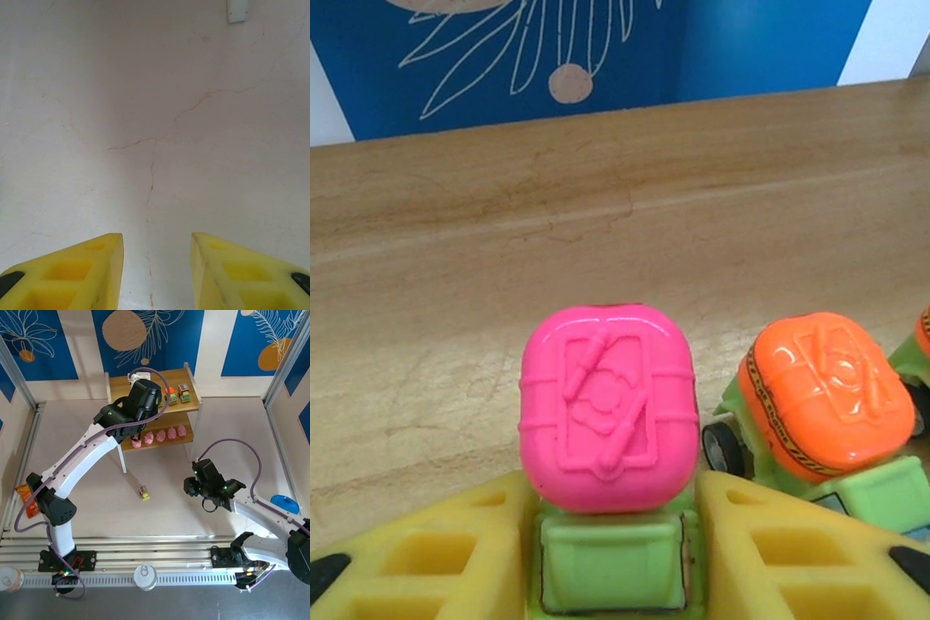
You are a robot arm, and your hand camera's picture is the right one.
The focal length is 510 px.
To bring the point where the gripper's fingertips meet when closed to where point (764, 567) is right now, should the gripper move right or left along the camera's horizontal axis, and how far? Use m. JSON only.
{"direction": "right", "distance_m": 0.017}

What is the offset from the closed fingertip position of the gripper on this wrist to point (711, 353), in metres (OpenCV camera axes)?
(0.024, -0.023, 0.039)

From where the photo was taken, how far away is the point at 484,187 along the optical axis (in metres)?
0.166

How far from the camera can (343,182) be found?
0.539 ft

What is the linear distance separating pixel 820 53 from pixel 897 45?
6.2 centimetres

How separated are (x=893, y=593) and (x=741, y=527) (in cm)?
1.9

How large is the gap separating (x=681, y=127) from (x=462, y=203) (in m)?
0.085

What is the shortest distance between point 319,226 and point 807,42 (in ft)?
1.290

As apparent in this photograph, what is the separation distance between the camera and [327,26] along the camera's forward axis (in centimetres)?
35.6

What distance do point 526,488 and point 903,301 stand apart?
120 mm

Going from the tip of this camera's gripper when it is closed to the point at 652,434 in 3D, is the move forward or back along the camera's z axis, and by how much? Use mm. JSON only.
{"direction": "back", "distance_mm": 24}

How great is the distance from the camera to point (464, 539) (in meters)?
0.071

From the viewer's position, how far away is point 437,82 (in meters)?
0.398

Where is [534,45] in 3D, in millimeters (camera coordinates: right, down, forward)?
(-65, -201, 383)

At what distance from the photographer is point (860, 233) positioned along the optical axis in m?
0.161

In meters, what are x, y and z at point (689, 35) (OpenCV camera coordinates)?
(0.053, -0.211, 0.388)

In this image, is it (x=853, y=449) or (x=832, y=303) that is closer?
(x=853, y=449)

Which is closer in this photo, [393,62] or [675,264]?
[675,264]

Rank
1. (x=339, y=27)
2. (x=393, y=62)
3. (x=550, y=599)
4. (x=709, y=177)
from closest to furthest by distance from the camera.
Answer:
(x=550, y=599)
(x=709, y=177)
(x=339, y=27)
(x=393, y=62)

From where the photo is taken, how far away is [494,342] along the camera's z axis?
0.433 ft

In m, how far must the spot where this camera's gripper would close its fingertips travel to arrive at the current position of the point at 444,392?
0.054

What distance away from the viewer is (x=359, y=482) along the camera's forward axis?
110 mm

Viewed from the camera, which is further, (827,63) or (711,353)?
(827,63)

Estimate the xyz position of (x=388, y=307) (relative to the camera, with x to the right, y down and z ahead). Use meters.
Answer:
(-0.063, -0.001, 0.137)

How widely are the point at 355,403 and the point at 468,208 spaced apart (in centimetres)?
6.9

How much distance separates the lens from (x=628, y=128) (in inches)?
7.37

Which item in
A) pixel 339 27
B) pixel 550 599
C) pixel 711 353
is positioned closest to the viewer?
pixel 550 599
